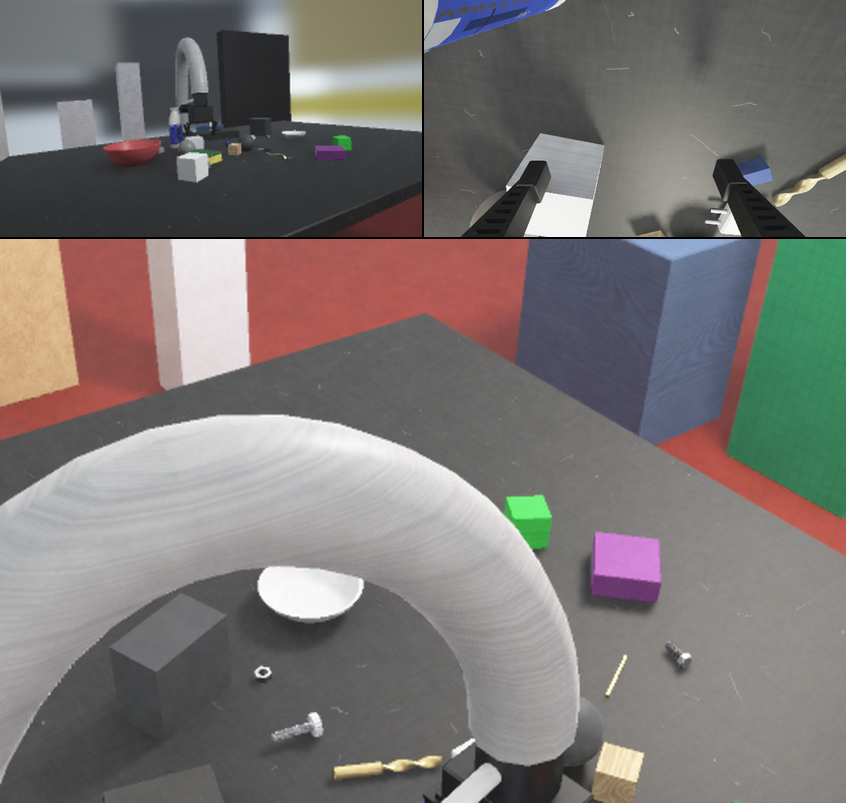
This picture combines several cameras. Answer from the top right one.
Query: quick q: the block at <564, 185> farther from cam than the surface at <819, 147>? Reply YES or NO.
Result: NO.
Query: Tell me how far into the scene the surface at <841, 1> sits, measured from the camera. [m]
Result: 0.116 meters, roughly.
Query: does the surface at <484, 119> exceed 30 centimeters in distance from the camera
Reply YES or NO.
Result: NO.
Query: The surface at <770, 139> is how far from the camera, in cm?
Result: It's roughly 16.9 centimeters from the lens.
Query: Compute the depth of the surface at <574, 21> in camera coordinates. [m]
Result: The surface at <574, 21> sits about 0.125 meters away.
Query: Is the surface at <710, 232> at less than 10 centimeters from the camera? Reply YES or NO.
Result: NO.
